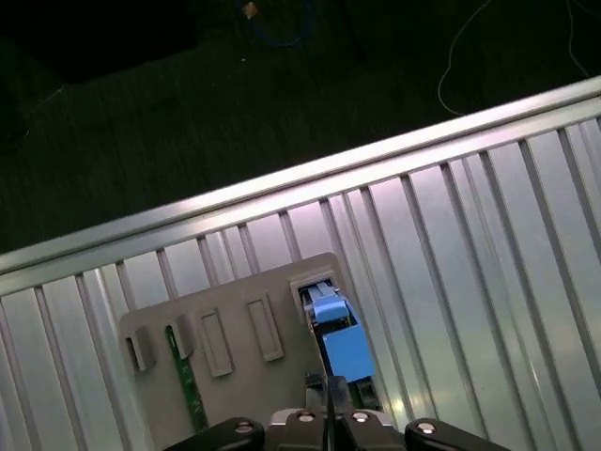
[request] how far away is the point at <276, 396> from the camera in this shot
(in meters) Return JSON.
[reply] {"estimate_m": 0.331}
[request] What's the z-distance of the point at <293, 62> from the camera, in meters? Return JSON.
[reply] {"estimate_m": 1.145}
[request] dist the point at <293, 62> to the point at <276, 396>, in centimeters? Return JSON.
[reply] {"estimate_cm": 105.2}
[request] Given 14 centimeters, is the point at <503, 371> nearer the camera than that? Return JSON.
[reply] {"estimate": false}
